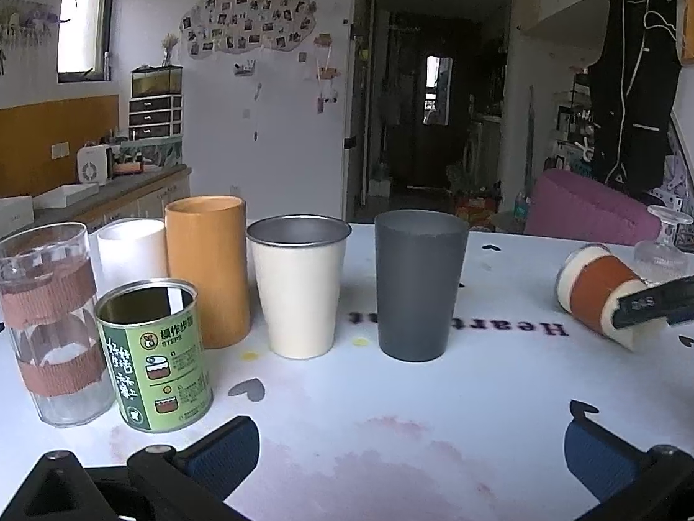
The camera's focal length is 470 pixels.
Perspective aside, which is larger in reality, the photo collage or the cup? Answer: the photo collage
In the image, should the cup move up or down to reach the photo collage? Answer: up
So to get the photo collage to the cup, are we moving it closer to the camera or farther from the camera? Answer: closer
